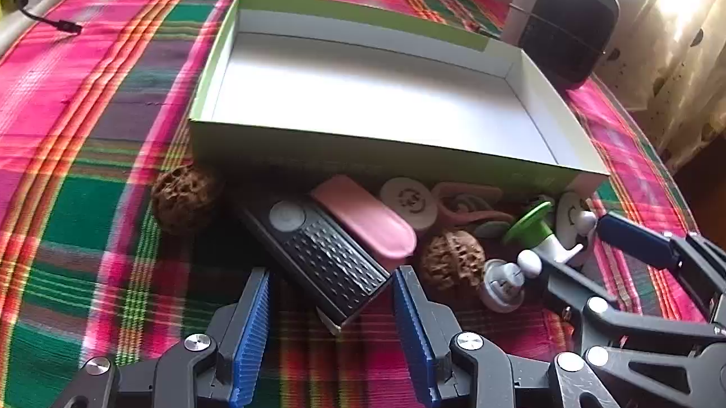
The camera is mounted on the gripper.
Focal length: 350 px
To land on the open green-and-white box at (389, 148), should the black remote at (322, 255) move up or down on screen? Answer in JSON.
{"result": "up"}
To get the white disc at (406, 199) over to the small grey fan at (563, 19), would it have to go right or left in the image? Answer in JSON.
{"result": "right"}
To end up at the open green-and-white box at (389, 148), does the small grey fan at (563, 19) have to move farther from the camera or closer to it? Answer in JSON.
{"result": "closer"}
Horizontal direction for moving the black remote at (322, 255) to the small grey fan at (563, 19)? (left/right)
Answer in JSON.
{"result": "right"}
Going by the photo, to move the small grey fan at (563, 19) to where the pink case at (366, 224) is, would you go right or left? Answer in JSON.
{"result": "left"}
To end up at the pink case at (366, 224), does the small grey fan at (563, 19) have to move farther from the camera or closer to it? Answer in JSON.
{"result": "closer"}
